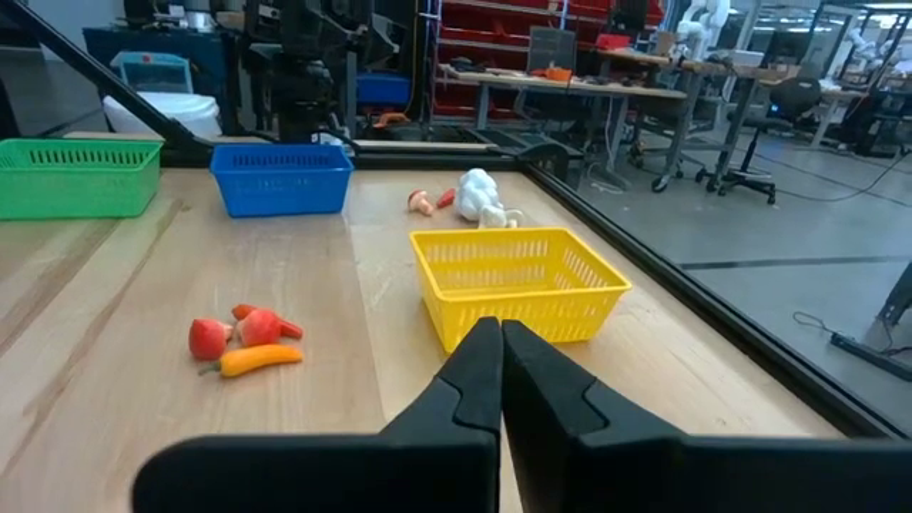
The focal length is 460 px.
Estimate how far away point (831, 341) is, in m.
1.910
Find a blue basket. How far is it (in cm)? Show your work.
Location: (280, 178)
Opposite edges: (217, 180), (348, 180)
Span in pixels = 348 - 217 = 131 px
Actual span ≈ 13.6 cm
Depth = focal length × actual span / span in pixels = 460 × 13.6 / 131 = 47.8 cm
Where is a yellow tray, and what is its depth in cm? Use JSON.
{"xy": [523, 275], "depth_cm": 43.2}
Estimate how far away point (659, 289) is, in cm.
46.1
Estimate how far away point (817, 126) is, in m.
5.017
